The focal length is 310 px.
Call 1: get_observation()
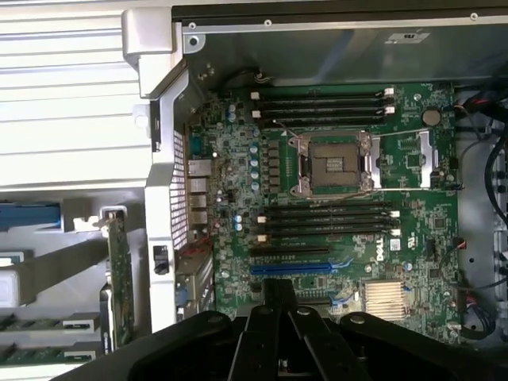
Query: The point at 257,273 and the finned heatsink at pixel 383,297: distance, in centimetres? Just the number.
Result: 14.6
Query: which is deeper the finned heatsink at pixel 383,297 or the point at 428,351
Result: finned heatsink at pixel 383,297
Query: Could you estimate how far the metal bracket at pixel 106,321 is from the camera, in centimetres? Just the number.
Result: 30.0
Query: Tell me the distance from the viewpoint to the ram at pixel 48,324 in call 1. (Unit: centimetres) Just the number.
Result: 36.4
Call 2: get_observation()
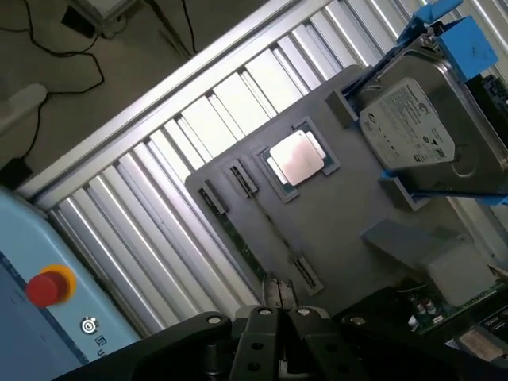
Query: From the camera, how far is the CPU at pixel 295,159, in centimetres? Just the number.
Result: 29.2
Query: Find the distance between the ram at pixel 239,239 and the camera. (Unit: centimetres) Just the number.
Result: 30.6
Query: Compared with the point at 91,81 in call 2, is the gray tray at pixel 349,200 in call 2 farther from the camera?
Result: no
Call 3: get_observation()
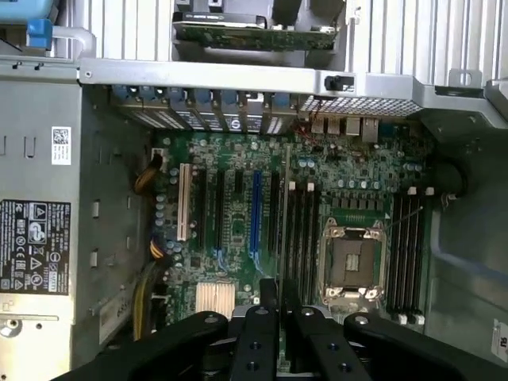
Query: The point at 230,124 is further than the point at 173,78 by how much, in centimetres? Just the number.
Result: 10.7
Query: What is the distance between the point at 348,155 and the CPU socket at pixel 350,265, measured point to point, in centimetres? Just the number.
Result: 12.7
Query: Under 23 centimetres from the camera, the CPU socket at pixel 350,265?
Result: no
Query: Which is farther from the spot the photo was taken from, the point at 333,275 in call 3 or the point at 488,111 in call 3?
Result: point at 333,275 in call 3
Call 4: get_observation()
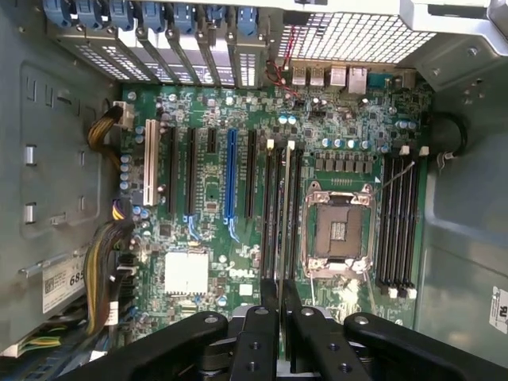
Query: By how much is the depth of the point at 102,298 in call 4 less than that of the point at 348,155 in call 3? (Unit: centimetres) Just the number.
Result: 10.6
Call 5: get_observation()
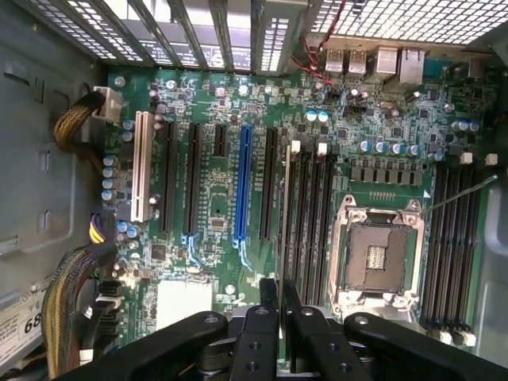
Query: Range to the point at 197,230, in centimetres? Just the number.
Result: 25.3
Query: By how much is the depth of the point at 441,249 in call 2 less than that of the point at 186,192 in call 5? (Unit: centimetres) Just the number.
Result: 7.2
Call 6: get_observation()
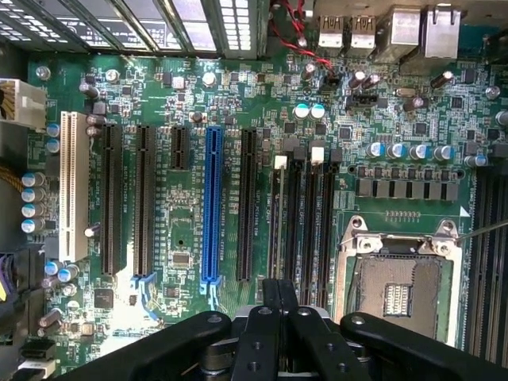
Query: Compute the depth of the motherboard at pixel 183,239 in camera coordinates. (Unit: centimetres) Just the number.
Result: 19.2
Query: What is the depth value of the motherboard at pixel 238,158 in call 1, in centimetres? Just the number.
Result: 35.6
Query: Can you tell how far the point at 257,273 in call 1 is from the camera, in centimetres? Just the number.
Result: 35.3
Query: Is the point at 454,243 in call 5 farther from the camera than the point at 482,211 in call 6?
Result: yes
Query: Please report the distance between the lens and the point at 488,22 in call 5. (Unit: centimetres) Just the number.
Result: 18.2
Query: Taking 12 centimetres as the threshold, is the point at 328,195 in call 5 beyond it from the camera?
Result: yes
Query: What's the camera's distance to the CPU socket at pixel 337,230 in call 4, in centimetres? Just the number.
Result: 32.9
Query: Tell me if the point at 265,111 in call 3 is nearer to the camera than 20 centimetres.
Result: no
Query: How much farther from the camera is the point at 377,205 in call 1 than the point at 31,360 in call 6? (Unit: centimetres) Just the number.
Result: 16.4
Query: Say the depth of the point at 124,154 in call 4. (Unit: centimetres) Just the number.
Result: 32.3
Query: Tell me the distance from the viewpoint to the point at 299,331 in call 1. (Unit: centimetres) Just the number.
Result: 9.4
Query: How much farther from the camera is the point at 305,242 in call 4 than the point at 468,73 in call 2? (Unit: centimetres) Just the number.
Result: 18.1
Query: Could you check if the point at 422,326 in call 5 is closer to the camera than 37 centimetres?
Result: yes
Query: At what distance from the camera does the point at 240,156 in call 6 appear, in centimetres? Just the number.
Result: 18.5
